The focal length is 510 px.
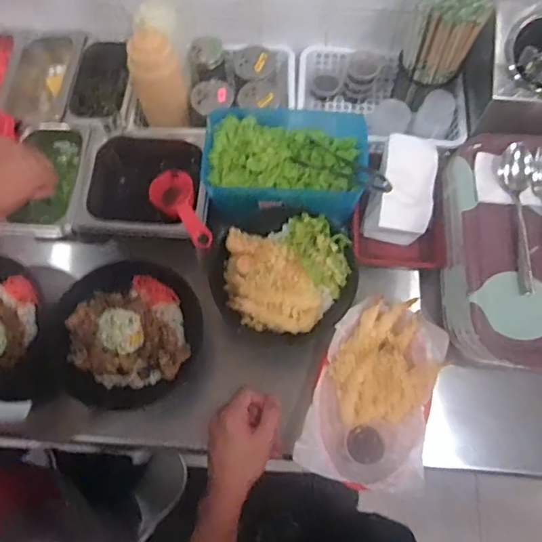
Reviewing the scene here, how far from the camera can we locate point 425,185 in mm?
683

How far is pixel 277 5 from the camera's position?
0.74 meters

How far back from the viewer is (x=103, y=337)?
2.038ft

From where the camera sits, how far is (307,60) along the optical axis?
80.5cm

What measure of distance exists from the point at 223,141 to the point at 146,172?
134 mm

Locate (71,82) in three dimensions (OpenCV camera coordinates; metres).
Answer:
(-0.304, -0.287, 0.782)

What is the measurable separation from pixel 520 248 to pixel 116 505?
1014mm

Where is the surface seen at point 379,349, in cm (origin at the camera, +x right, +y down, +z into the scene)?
(13.3, 9.6, 62.7)

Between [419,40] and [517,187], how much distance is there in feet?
0.75

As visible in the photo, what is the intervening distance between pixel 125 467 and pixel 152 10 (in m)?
0.97

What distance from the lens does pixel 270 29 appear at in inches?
30.55

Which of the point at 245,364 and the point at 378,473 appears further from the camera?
the point at 245,364

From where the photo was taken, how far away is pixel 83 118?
2.430ft

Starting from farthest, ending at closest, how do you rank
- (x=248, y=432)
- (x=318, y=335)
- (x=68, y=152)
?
(x=68, y=152), (x=318, y=335), (x=248, y=432)

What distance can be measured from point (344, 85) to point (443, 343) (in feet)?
1.41

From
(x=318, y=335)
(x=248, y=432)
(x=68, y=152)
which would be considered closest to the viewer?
(x=248, y=432)

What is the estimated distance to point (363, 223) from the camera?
0.72 meters

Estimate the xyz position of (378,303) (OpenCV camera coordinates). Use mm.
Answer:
(136, 42, 648)

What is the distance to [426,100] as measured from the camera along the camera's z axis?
734 mm

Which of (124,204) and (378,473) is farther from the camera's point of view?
(124,204)

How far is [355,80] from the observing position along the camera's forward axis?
774mm

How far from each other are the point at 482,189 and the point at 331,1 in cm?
34.0

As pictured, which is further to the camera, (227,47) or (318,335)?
(227,47)
